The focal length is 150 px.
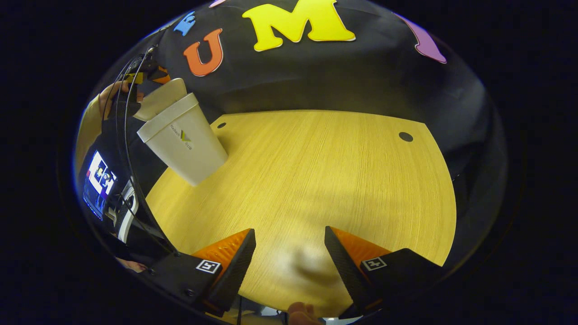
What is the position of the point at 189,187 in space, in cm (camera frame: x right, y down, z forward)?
(-35.4, 8.3, 41.7)

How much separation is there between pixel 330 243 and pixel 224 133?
0.64m

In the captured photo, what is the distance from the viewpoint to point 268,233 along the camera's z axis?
270 mm

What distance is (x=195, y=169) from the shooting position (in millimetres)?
383

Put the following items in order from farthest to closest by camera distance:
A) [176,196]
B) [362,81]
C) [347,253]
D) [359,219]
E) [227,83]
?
[227,83], [176,196], [362,81], [359,219], [347,253]

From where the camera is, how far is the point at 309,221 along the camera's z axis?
0.27 metres

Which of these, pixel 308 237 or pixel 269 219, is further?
pixel 269 219

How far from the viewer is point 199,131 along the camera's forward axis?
33.4cm

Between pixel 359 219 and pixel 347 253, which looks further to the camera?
pixel 359 219

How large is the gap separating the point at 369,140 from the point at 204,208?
52.7cm

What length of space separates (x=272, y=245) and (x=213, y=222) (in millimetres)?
174

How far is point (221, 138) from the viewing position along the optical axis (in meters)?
0.57

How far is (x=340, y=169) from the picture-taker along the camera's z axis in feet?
1.10

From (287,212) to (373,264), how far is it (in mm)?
243

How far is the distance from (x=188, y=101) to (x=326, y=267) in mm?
517

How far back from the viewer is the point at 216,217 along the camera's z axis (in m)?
0.32

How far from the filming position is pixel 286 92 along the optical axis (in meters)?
0.49

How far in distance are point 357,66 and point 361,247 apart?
0.51 metres

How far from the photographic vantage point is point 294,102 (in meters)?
0.53

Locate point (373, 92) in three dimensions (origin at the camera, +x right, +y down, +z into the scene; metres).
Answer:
(0.284, -0.285, 0.369)

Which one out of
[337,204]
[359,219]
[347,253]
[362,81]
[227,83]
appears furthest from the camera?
[227,83]

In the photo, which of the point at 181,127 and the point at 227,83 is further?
the point at 227,83

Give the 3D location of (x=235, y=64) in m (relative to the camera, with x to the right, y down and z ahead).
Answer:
(-0.219, -0.468, 0.410)
